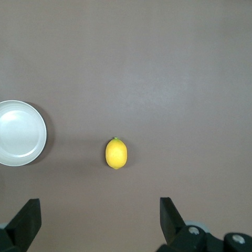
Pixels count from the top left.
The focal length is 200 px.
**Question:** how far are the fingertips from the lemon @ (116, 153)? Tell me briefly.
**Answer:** Close to 40.4 centimetres.

